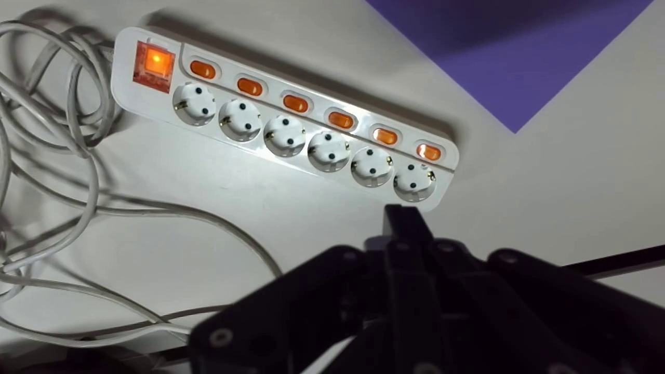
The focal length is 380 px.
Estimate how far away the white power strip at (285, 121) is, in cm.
33.1
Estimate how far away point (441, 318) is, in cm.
8.7
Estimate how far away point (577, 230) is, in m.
0.406
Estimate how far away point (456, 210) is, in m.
0.404
